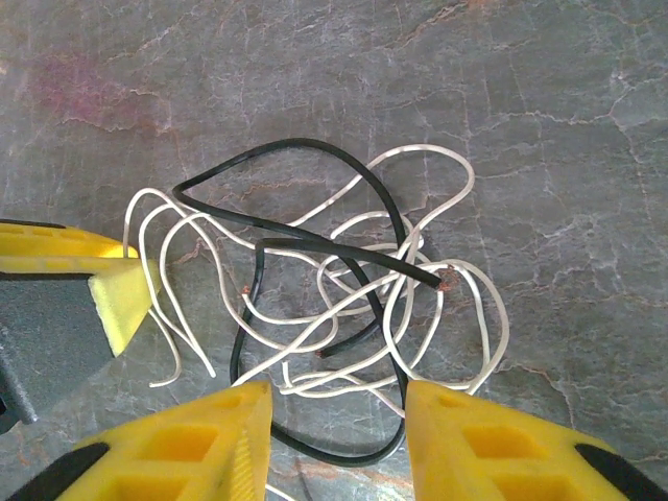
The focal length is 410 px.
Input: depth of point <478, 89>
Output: around 13.6 centimetres
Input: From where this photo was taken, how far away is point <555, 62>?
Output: around 12.6 centimetres
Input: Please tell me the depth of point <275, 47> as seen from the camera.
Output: around 17.8 centimetres
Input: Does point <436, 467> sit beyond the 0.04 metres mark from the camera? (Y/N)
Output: Y
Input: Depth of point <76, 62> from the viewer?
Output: around 24.9 centimetres
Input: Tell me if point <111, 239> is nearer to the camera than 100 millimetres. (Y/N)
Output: N
